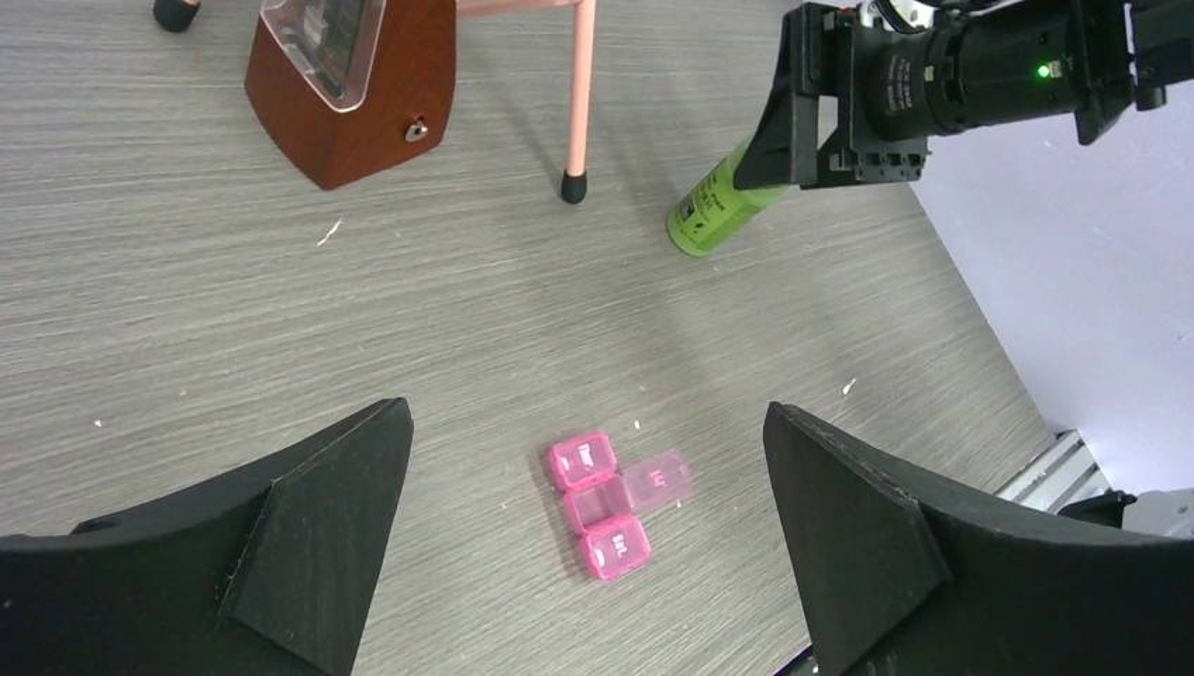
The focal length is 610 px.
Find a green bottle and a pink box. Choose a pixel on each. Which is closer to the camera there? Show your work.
Green bottle: at (710, 214), depth ≈ 48.0 cm
Pink box: at (616, 548), depth ≈ 36.7 cm
Comparison: 36.7 < 48.0
Closer: pink box
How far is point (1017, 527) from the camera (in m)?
0.070
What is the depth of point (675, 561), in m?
0.408
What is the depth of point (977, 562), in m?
0.068
